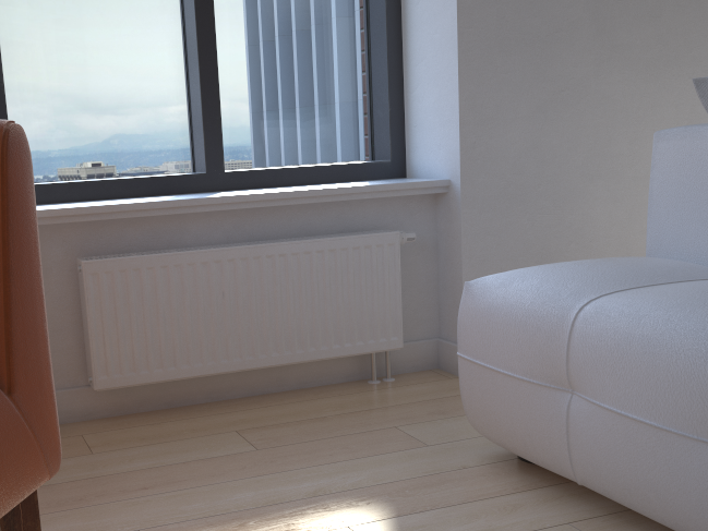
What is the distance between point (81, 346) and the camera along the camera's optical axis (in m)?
2.64

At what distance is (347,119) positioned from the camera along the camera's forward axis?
10.7 ft

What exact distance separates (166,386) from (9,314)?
146 centimetres

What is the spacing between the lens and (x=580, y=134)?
308 centimetres

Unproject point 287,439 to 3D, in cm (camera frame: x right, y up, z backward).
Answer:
(-17, -44, -242)

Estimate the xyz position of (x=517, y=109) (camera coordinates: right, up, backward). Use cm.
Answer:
(49, 46, -297)

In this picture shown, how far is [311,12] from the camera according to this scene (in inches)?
124

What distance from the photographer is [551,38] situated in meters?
2.99

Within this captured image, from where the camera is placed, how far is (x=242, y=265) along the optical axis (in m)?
2.70

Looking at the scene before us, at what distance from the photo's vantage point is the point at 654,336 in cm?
168

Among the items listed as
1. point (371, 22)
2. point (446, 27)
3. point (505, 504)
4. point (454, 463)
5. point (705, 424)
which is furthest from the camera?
point (371, 22)

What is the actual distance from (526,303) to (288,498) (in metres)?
0.64

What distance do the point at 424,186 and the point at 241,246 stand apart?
605 mm

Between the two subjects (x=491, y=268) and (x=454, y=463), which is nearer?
(x=454, y=463)

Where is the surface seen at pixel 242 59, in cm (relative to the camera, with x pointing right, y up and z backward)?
(-35, 65, -308)

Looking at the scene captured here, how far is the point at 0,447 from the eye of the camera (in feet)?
4.07

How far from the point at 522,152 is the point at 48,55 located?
144 cm

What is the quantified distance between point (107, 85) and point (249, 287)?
778 mm

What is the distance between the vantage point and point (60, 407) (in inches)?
103

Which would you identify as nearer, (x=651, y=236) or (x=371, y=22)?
(x=651, y=236)

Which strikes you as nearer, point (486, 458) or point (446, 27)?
point (486, 458)

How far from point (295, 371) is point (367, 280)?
35cm

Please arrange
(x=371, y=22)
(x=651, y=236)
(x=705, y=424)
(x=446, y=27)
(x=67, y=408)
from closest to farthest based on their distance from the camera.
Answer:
(x=705, y=424), (x=651, y=236), (x=67, y=408), (x=446, y=27), (x=371, y=22)
